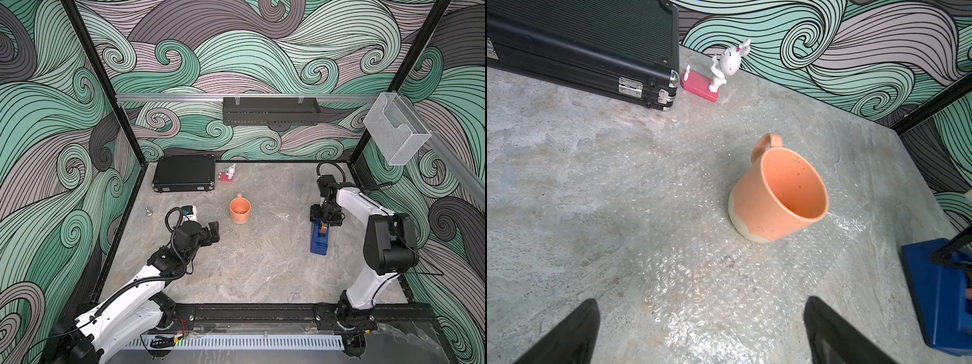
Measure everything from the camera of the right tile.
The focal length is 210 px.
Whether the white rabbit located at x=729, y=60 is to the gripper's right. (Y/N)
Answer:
Y
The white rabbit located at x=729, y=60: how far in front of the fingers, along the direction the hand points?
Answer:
That'd be 32.3 centimeters.
